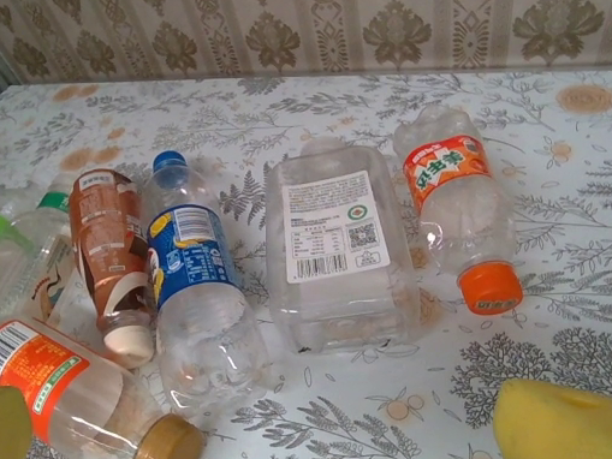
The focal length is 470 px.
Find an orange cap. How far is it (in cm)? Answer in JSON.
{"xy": [491, 287], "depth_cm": 25.4}
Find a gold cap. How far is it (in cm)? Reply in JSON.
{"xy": [166, 457], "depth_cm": 23.9}
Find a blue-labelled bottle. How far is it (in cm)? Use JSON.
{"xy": [186, 287], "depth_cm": 28.5}
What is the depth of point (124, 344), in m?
0.309
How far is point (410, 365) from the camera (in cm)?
27.7
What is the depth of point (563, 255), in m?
0.296
